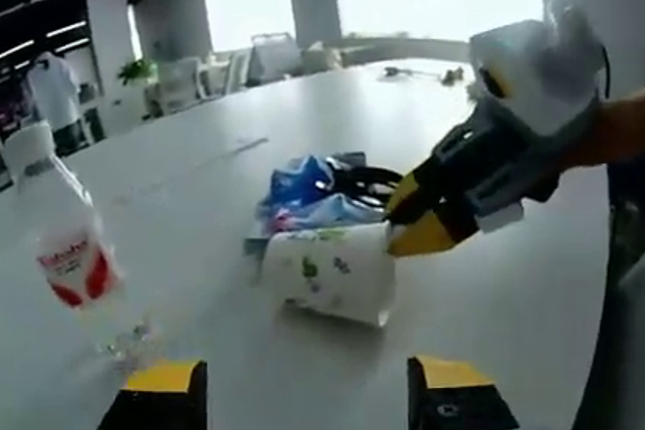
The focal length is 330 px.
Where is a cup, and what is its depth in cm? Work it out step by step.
Pixel: (335, 271)
Edges: (328, 229), (328, 313)
Span in the image = 313 - 229 = 84 px
True span: about 5.5 cm
Depth = focal length * true span / span in the image = 330 * 5.5 / 84 = 21.6 cm
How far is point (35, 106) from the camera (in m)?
1.846
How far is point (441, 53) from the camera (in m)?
2.048
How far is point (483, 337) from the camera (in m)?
0.196
